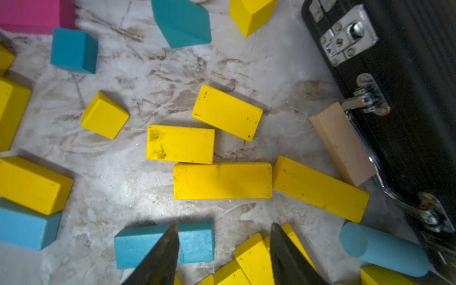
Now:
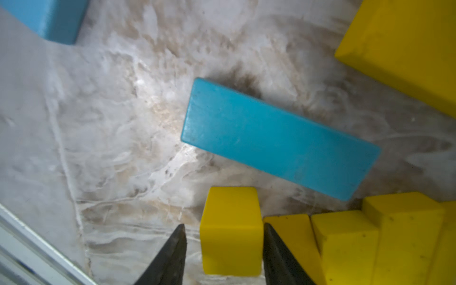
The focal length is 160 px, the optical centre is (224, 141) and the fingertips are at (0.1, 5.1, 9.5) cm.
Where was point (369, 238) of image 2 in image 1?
[238, 275]
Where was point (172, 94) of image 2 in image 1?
[111, 241]
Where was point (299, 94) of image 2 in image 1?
[172, 214]
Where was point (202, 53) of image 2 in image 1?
[119, 217]
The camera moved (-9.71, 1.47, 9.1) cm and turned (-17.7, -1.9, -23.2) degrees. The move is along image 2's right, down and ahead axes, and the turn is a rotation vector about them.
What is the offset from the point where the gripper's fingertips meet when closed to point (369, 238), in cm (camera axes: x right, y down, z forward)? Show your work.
Same point in image 1: (238, 275)
Lens distortion: small
Without the rotation = (238, 275) rotated by (17.7, 1.9, 23.2) degrees = (205, 204)
Disparity in x = 205 - 369 = -164 px
Pixels from centre = 205 - 224 = -19 px
Depth = (focal length * move right - pixels from centre * move ahead) / disparity = (160 * (-9.71) - (-19) * 9.1) / (-164) = (-1553.6 - (-172.9)) / (-164) = -1380.7 / (-164) = 8.4 cm
Right of the camera ~ 7.7 cm
Down from the camera ~ 4.8 cm
Offset = (right, down, depth) - fingertips = (7.7, 4.8, 8.4) - (0.1, 5.1, 9.5) = (7.6, -0.3, -1.1) cm
Between the fingers? no
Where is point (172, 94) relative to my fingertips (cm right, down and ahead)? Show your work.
Same point in image 1: (111, 241)
Lens distortion: small
Without the rotation = (111, 241) rotated by (17.7, 1.9, 23.2) degrees = (110, 138)
Disparity in x = 110 - 172 = -62 px
Pixels from centre = 110 - 224 = -114 px
Depth = (focal length * move right - pixels from centre * move ahead) / disparity = (160 * (-9.71) - (-114) * 9.1) / (-62) = (-1553.6 - (-1037.4)) / (-62) = -516.2 / (-62) = 8.3 cm
Right of the camera = (x - centre x) * depth / focal length = (172 - 224) * 8.3 / 160 = -2.7 cm
Down from the camera = (y - centre y) * depth / focal length = (94 - 141) * 8.3 / 160 = -2.4 cm
Offset = (right, down, depth) - fingertips = (-2.7, -2.4, 8.3) - (0.1, 5.1, 9.5) = (-2.8, -7.5, -1.2) cm
Between the fingers? no
